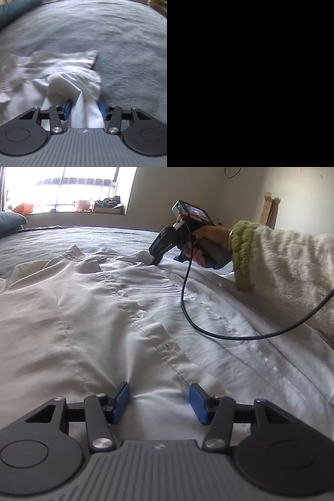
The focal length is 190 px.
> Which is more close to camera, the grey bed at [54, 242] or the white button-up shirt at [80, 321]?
Looks like the white button-up shirt.
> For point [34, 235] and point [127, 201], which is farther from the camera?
Point [127, 201] is further.
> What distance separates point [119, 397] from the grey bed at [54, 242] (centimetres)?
My estimate is 75.9 cm.
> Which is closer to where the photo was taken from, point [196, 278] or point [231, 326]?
Point [231, 326] is nearer the lens.
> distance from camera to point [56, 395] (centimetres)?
It's about 12.0 cm away.
